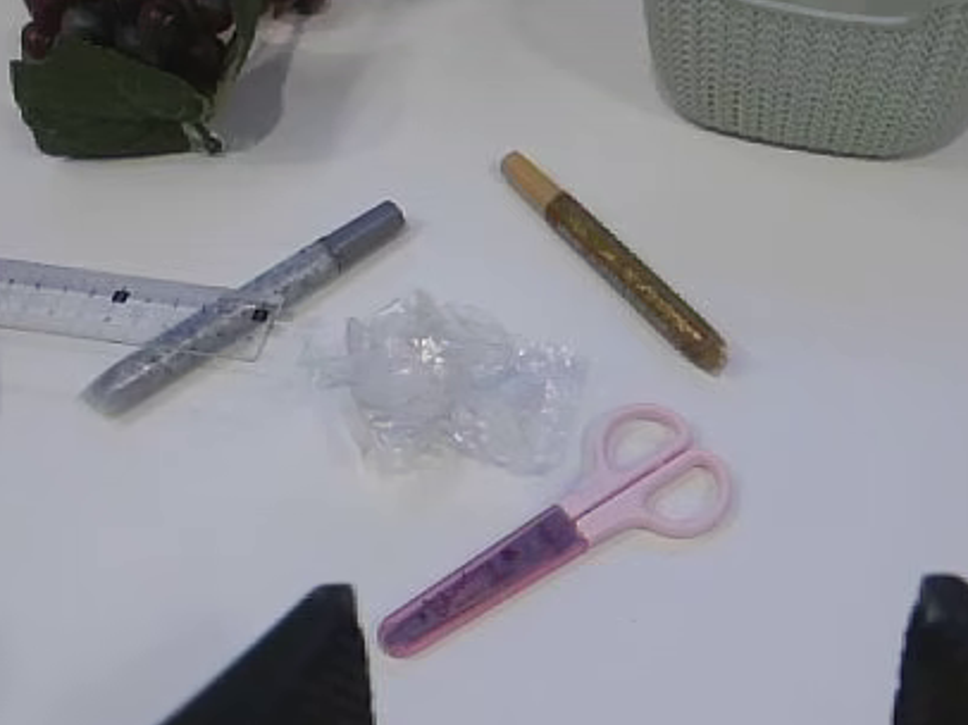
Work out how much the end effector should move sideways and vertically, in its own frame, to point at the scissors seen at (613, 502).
Left 0.1 inches / down 4.9 inches.
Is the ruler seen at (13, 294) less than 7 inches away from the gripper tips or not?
Nope.
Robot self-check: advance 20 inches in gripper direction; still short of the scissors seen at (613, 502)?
Nope.
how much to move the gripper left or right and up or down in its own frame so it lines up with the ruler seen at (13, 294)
Left 8.3 inches / down 2.9 inches.
